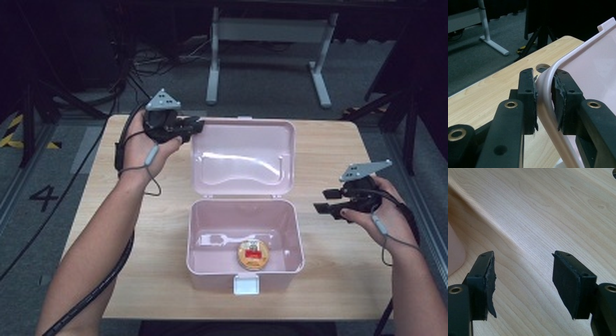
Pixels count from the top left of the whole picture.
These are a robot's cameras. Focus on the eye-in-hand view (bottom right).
<question>What distance is the point at [480, 199] from the camera at (m)? Reply in plain English.</question>
<answer>I'd say 0.248m.</answer>
<question>Please tell me whether the point at [532, 195] or the point at [538, 291] is farther from the camera. Reply in plain English.</question>
<answer>The point at [532, 195] is more distant.</answer>
<question>What is the depth value of the point at [472, 213] (m)? Reply in plain English.</question>
<answer>0.235m or so.</answer>
<question>Estimate the camera's range to the point at [558, 270]. (Unit: m) Reply in plain English.</question>
<answer>The camera is 0.099m from the point at [558, 270].</answer>
